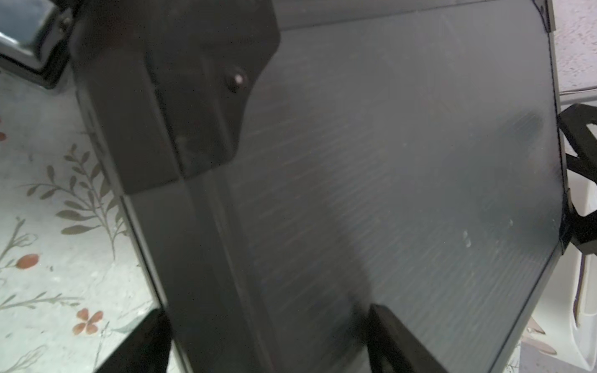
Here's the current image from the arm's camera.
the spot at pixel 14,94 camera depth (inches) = 4.2
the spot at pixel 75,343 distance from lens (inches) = 4.9
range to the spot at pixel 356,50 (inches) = 3.6
